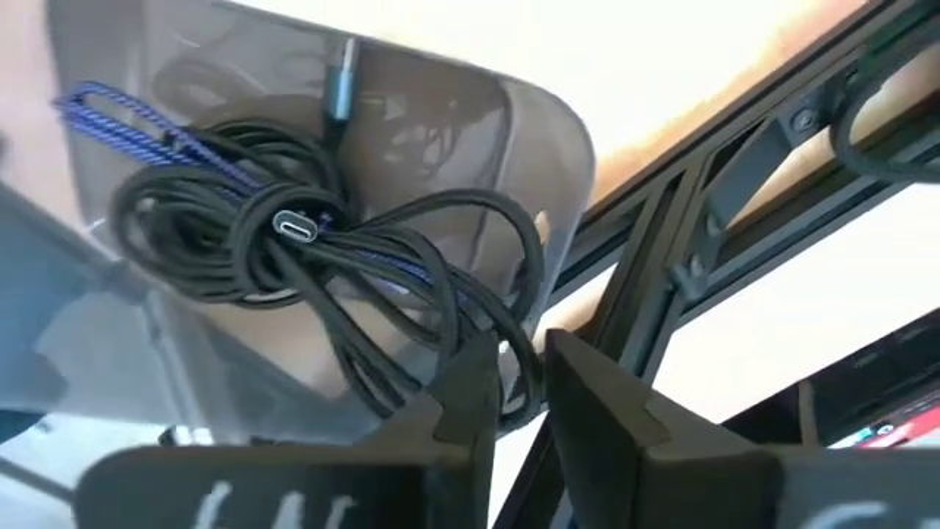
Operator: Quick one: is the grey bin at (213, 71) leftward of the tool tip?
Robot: Yep
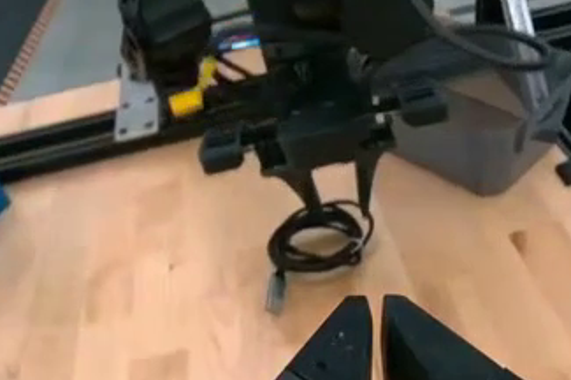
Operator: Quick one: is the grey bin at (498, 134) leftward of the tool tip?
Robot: Nope
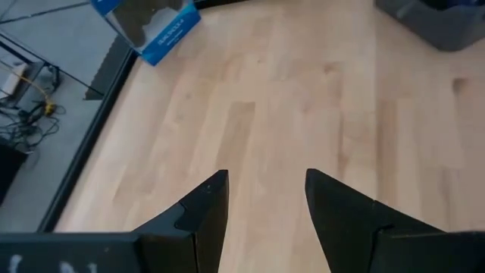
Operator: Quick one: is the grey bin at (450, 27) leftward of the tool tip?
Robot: Nope
